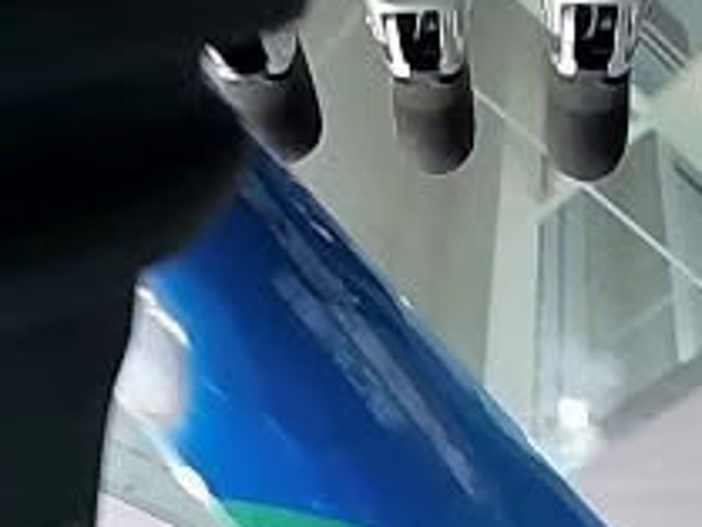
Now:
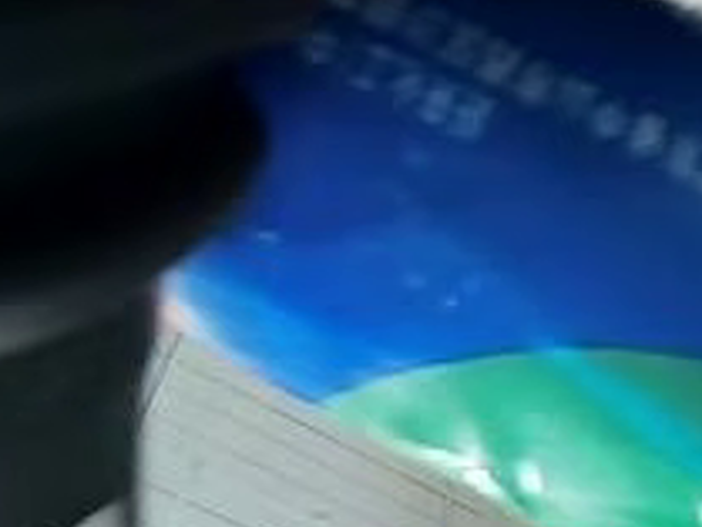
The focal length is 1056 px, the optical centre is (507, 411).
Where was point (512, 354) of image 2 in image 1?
moved
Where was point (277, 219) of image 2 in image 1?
moved
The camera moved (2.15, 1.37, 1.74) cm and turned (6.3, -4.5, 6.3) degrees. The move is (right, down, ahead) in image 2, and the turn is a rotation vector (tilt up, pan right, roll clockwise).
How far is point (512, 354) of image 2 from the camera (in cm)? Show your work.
Match in image 1: it moved, so can't triangulate
Estimated depth: about 9.7 cm
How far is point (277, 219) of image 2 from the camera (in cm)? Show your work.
Match in image 1: it moved, so can't triangulate
Estimated depth: about 9.9 cm
